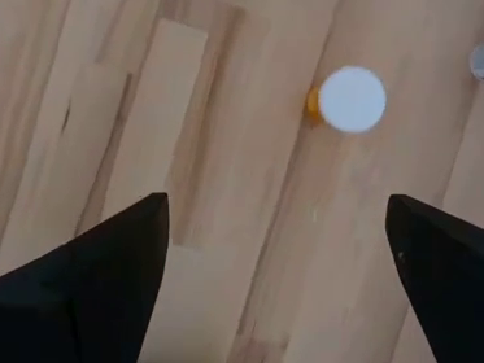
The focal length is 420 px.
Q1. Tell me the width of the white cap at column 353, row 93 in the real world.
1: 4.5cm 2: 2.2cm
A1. 1

